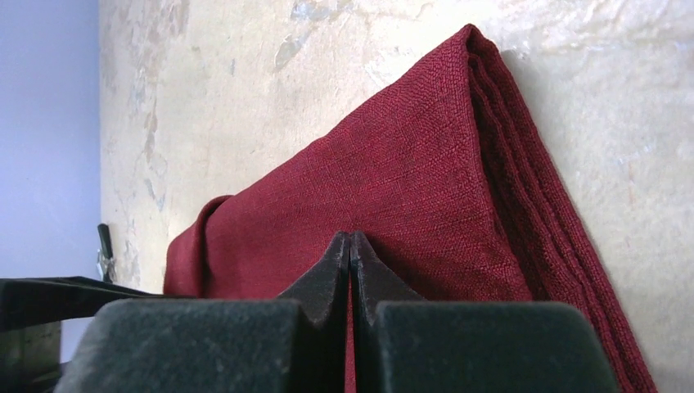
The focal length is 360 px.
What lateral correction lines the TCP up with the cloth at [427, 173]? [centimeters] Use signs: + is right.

2.6

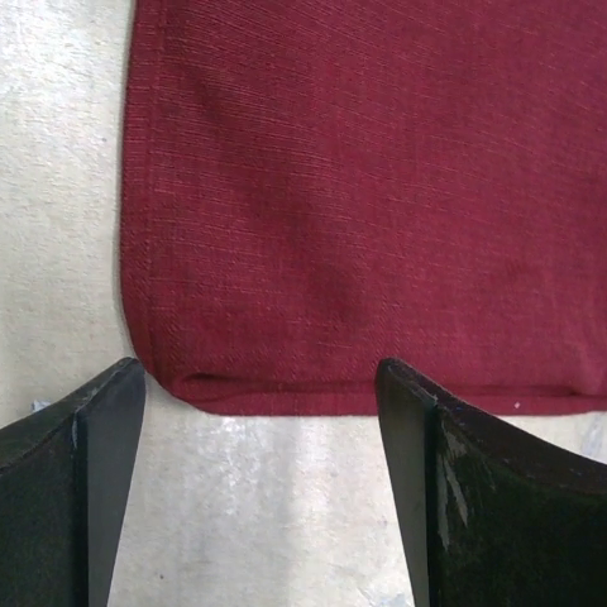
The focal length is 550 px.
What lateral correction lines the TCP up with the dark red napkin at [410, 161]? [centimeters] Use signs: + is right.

5.4

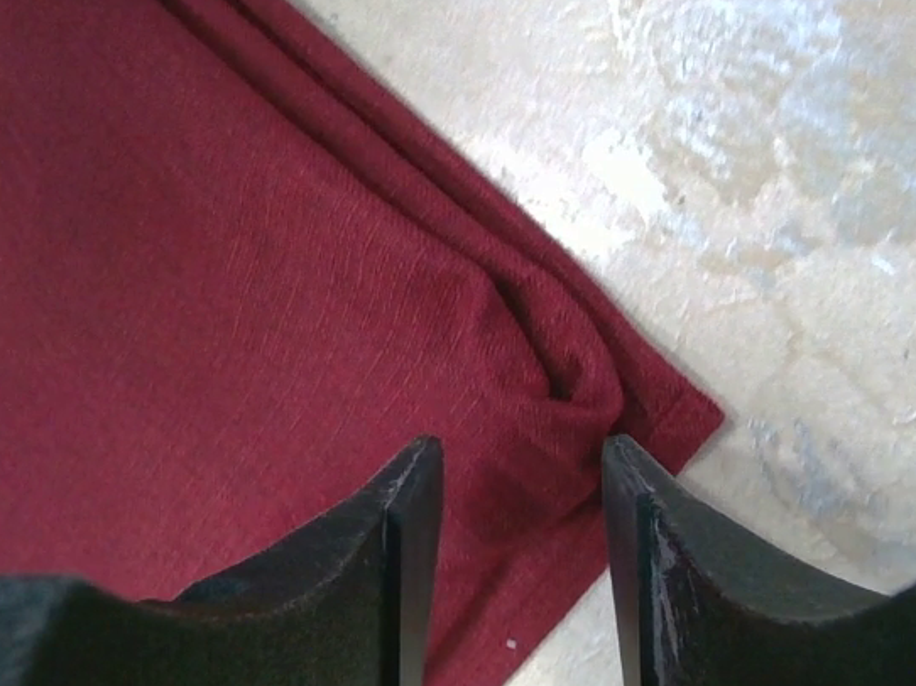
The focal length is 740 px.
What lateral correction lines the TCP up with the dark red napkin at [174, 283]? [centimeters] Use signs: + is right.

-9.4

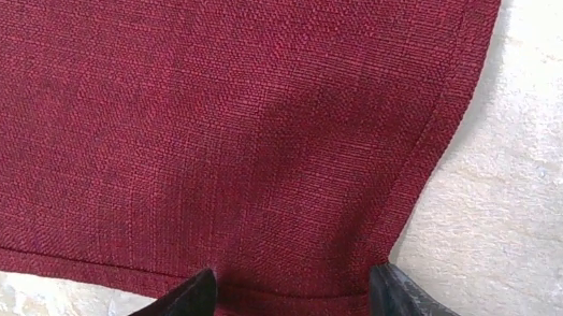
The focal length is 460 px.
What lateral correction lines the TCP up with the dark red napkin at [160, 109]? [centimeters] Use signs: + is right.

-4.4

